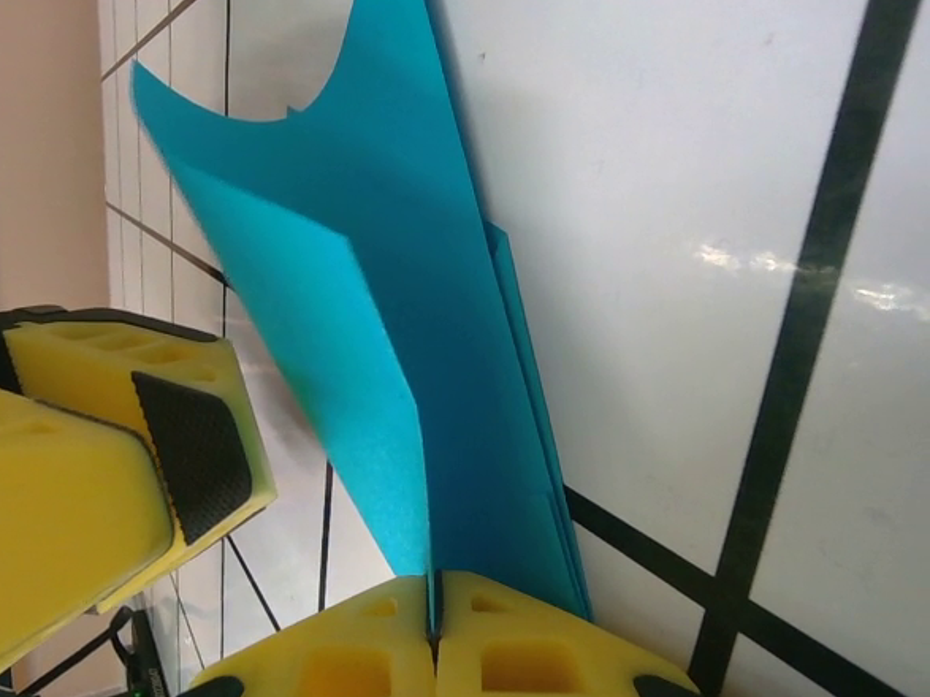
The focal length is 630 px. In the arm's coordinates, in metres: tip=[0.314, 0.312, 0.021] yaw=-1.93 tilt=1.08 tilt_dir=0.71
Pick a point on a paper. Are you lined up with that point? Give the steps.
Paper: pixel (336, 209)
Going straight down, the gripper lands at: (497, 594)
Error right in the image ≈ -0.023 m
Error up in the image ≈ 0.064 m
Image right, in the arm's axes = (cos(yaw), sin(yaw)) = (cos(-1.93), sin(-1.93)) = (-0.352, -0.936)
Image up, in the arm's axes = (-sin(yaw), cos(yaw)) = (0.936, -0.352)
Move = error right × image right + error up × image up = -0.023 × (-0.352, -0.936) + 0.064 × (0.936, -0.352) = (0.068, -0.001) m
Target = tip + move = (0.314, 0.312) + (0.068, -0.001) = (0.382, 0.311) m
Length of the move = √(0.068² + (-0.001)²) = 0.068 m
Lined up (within 0.02 m)? 0.068 ≥ 0.02, so no
